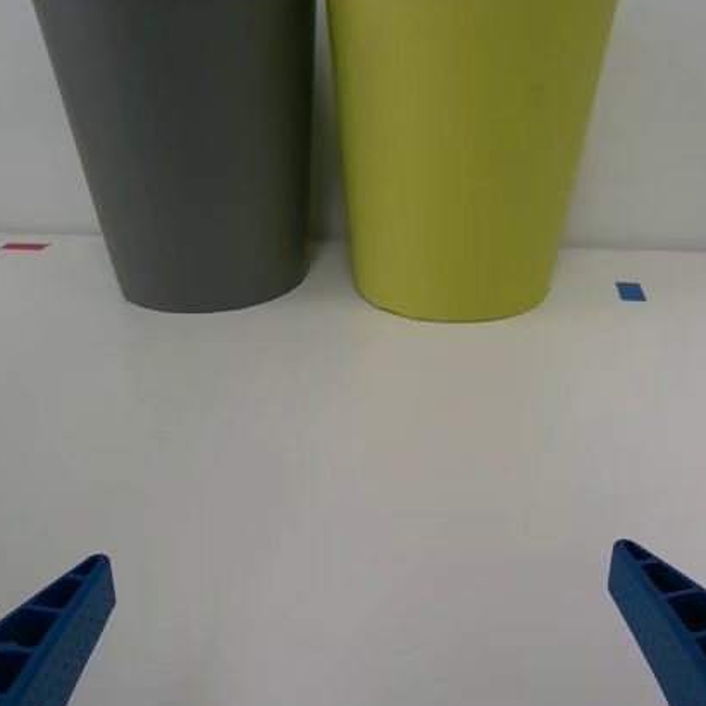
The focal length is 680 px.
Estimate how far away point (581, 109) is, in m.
0.437
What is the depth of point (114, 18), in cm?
39.9
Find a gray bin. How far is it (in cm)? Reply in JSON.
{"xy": [191, 126], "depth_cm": 43.9}
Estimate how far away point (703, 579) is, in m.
0.272
